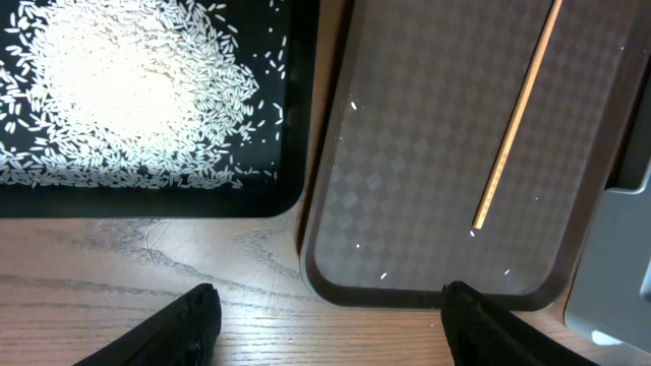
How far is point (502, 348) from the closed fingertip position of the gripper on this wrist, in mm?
47

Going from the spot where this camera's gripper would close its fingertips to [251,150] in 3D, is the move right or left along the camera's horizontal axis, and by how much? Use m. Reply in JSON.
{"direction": "left", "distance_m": 0.053}

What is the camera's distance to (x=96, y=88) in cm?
19.6

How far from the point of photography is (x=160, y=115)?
210 mm

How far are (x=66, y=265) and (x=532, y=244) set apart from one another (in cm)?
39.7

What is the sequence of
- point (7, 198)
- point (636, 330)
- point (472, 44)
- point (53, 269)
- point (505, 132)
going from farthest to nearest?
point (636, 330) → point (505, 132) → point (472, 44) → point (53, 269) → point (7, 198)

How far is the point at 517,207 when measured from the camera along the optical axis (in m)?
0.316

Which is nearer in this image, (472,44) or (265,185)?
(265,185)

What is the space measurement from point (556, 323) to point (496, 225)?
16.9 cm

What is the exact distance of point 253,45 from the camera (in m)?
0.217

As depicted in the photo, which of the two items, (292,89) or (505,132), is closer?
(292,89)

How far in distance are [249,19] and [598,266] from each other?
414 millimetres

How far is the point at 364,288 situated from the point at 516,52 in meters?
0.239

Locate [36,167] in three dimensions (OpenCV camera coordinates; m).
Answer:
(-0.175, -0.010, 0.196)

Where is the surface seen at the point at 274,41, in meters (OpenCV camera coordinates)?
(-0.036, -0.096, 0.220)

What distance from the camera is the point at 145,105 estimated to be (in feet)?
0.676

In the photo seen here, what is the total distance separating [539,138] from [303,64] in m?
0.234

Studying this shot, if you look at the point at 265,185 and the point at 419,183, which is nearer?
the point at 265,185

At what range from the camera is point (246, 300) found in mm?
257

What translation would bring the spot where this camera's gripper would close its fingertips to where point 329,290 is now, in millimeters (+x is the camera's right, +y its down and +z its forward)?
(1, 52, 172)

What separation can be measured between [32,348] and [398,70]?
12.58 inches

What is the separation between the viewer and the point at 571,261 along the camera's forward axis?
1.129 ft

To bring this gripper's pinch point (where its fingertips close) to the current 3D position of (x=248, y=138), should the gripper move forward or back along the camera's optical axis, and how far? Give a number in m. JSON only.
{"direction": "forward", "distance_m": 0.134}

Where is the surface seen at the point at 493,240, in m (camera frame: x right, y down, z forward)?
(0.159, 0.054, 0.316)

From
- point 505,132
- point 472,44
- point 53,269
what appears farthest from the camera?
point 505,132

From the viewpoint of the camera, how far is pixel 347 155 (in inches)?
9.95

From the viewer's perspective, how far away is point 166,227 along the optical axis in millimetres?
228
